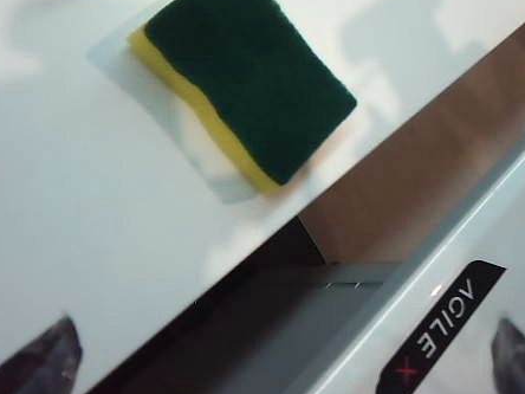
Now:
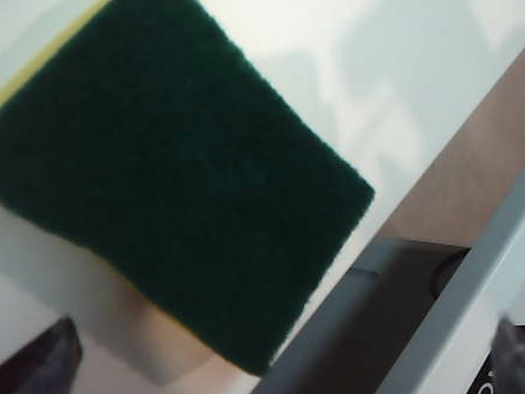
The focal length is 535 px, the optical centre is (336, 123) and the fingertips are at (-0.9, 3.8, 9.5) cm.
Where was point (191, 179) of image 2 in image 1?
[250, 67]
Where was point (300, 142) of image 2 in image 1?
[311, 62]
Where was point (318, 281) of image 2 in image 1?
[319, 144]
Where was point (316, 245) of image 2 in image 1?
[318, 122]
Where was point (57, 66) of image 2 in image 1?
out of view
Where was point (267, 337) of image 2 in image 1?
[288, 165]
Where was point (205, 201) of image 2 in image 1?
[256, 81]
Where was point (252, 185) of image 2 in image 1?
[282, 80]
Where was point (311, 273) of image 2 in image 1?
[314, 137]
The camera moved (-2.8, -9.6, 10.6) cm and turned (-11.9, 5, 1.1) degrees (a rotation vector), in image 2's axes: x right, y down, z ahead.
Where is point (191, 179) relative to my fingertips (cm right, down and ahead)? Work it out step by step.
In image 1: (250, 67)
Lens distortion: small
With the camera's turn undone = (250, 67) rotated by (11.9, -5, -1.1) degrees = (194, -50)
Disparity in y = -50 - 179 = -229 px
Pixels from centre = -50 - 123 = -173 px
Depth = (focal length × move down - pixels from centre × move ahead) / disparity = (535 × (-9.6) - (-173) × 10.6) / (-229) = (-5136 - (-1833.8)) / (-229) = -3302.2 / (-229) = 14.4 cm
Right of the camera = (x - centre x) × depth / focal length = (191 - 336) × 14.4 / 535 = -3.9 cm
Down from the camera = (y - centre y) × depth / focal length = (179 - 123) × 14.4 / 535 = 1.5 cm
From the fingertips = (right, down, depth) - fingertips = (-3.9, 1.5, 14.4) - (-0.9, 3.8, 9.5) = (-3.0, -2.3, 4.9) cm
Would closing now pinch that exact spot? no
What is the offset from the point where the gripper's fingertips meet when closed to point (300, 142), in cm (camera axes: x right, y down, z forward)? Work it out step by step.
In image 1: (311, 62)
Lens distortion: small
With the camera's turn undone = (311, 62) rotated by (11.9, -5, -1.1) degrees = (259, -55)
Disparity in y = -55 - 142 = -197 px
Pixels from centre = -55 - 123 = -178 px
Depth = (focal length × move down - pixels from centre × move ahead) / disparity = (535 × (-9.6) - (-178) × 10.6) / (-197) = (-5136 - (-1886.8)) / (-197) = -3249.2 / (-197) = 16.5 cm
Right of the camera = (x - centre x) × depth / focal length = (300 - 336) × 16.5 / 535 = -1.1 cm
Down from the camera = (y - centre y) × depth / focal length = (142 - 123) × 16.5 / 535 = 0.6 cm
From the fingertips = (right, down, depth) - fingertips = (-1.1, 0.6, 16.5) - (-0.9, 3.8, 9.5) = (-0.2, -3.2, 7.0) cm
Would closing now pinch that exact spot? no
